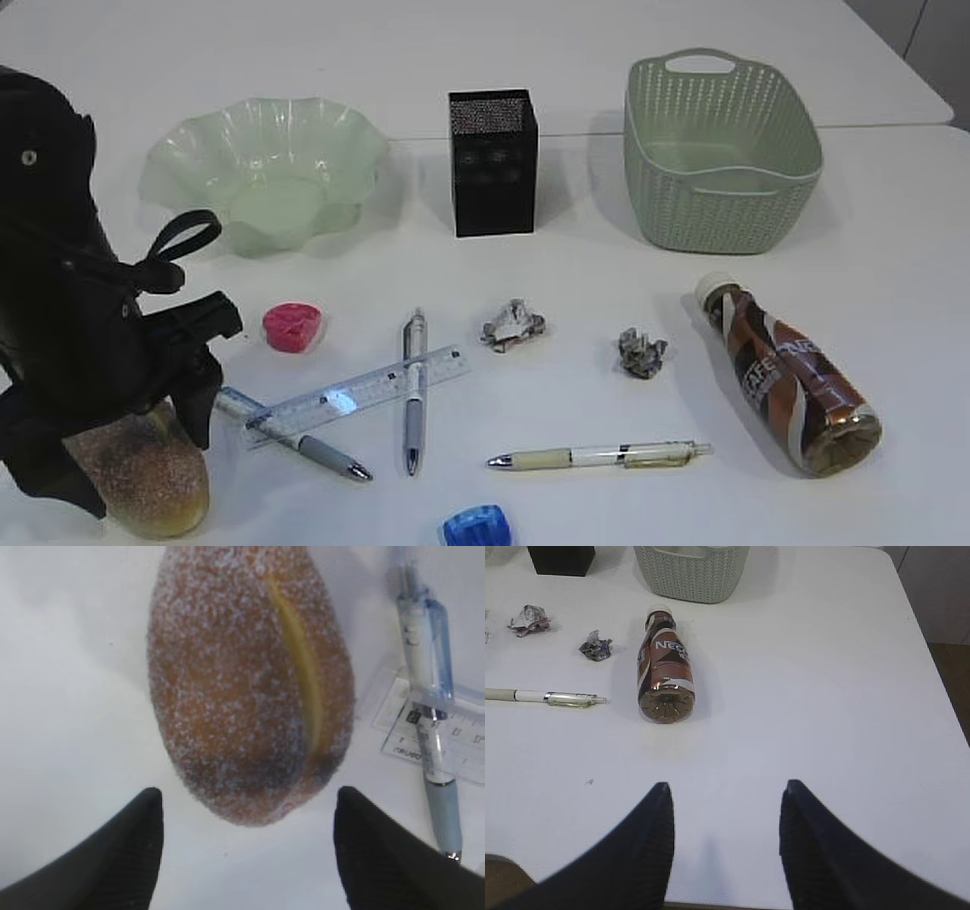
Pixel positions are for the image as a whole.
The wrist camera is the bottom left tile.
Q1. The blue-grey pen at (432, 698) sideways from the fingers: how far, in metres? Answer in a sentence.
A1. With respect to the gripper tips, the lateral displacement of the blue-grey pen at (432, 698) is 0.076 m right.

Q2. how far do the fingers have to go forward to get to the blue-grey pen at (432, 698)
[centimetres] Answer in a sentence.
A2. The blue-grey pen at (432, 698) lies ahead of the gripper tips, along the gripper axis, by 4.8 cm.

